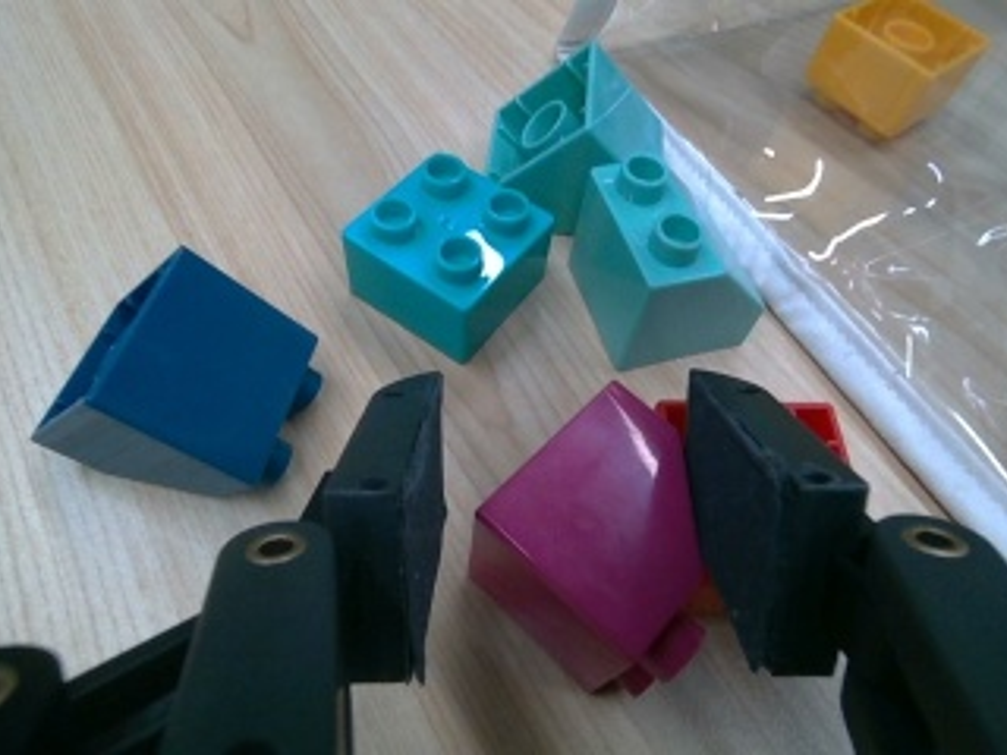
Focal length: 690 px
**With the gripper opened to 11cm, will the dark blue brick seen at (180, 369) fit between the fingers? Yes or no?**
Yes.

**What distance is the magenta sloped brick seen at (583, 526) from the camera at (cm)? Round it. Number only.**
9

**Based on this photo, what's the distance between the dark blue brick seen at (180, 369) and the magenta sloped brick seen at (583, 526) (cm)? Round it. Number only.**
7

